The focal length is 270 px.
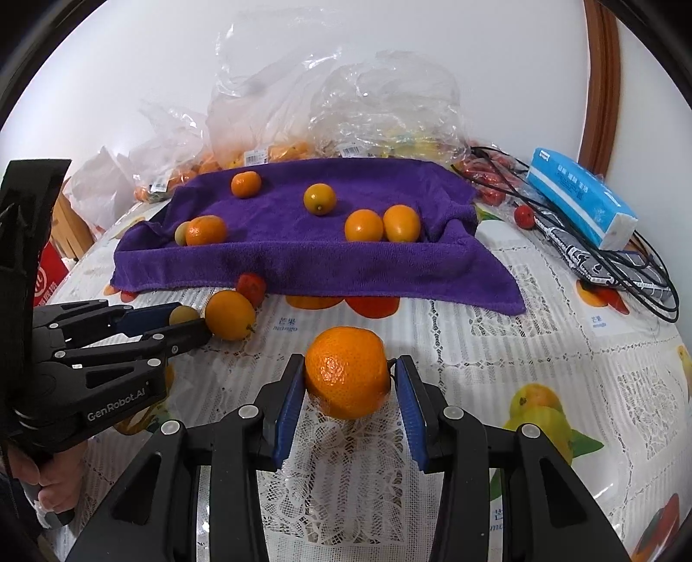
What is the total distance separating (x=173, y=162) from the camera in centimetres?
32.6

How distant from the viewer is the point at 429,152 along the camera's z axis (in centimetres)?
28.8

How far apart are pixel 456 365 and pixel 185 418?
162mm

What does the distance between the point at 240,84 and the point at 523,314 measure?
34.0 cm

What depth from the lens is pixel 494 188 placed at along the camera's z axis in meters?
0.258

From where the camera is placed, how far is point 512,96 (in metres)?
0.322

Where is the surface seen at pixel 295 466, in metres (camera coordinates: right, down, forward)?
(-0.027, 0.081, 0.105)

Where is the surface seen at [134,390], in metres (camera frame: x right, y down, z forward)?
(-0.089, 0.039, 0.077)

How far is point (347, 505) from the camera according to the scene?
9.1cm

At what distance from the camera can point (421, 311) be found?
17.3 centimetres

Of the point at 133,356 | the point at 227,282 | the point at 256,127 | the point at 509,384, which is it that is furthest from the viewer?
the point at 256,127

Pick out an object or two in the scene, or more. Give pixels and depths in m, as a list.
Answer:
- purple towel (302, 255): 0.171 m
- mandarin (347, 371): 0.102 m

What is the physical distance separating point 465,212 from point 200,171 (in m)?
0.455

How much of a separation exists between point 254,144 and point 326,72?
0.580 ft

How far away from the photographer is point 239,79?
0.641 feet

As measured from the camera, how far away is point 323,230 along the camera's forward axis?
0.799ft

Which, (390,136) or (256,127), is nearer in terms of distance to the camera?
(390,136)

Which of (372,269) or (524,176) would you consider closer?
(372,269)
